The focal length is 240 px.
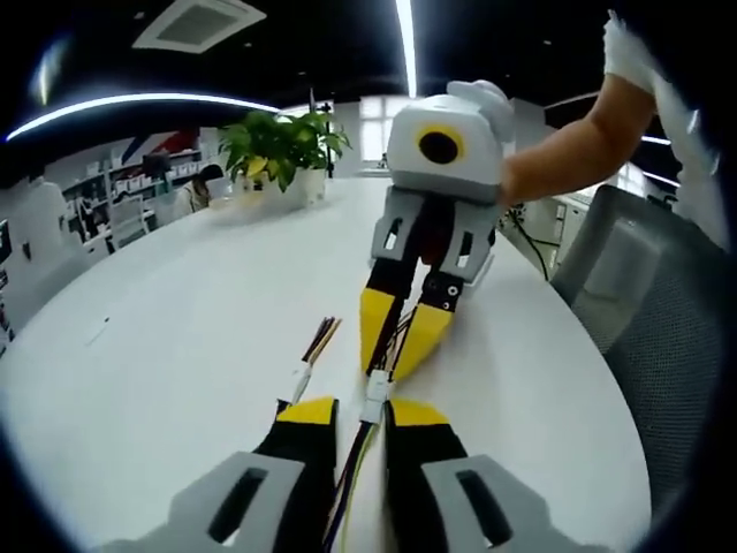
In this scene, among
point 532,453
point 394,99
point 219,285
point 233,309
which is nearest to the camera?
point 532,453

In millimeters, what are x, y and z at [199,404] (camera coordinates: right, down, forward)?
(-114, 82, 123)

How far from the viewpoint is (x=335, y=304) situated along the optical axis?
233 millimetres

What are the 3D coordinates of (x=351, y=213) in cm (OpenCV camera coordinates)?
(-3.6, -17.5, 58.1)

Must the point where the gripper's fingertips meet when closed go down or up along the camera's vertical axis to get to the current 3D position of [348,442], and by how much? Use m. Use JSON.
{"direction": "down", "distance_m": 0.034}

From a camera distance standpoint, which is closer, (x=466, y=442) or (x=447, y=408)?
(x=466, y=442)

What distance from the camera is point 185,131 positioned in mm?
3432

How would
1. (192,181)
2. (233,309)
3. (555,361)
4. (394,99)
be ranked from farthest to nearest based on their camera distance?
(394,99)
(192,181)
(233,309)
(555,361)

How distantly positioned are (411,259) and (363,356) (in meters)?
0.070

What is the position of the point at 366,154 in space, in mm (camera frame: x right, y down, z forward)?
(11, -2716, 4580)

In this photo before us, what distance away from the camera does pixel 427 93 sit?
3691mm

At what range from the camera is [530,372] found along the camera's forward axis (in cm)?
14.4

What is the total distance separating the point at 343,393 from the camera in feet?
0.470

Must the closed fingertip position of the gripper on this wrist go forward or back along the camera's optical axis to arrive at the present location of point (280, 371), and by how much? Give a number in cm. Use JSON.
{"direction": "forward", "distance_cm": 3.4}

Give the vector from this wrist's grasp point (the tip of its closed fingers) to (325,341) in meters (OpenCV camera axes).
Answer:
(-0.030, -0.006, 0.063)

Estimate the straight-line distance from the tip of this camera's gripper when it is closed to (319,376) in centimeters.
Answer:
4.5

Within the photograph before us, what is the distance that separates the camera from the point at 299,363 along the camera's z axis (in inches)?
6.53

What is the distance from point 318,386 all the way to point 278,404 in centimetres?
3.0

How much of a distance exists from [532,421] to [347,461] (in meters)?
0.115

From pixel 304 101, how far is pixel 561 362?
5924 mm

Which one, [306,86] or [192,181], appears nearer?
[192,181]

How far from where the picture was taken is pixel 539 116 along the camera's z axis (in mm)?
2874

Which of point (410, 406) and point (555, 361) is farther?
point (555, 361)

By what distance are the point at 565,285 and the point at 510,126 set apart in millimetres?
234

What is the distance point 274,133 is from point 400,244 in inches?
22.57

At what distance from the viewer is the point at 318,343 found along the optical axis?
0.605ft

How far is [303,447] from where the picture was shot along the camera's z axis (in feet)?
0.213
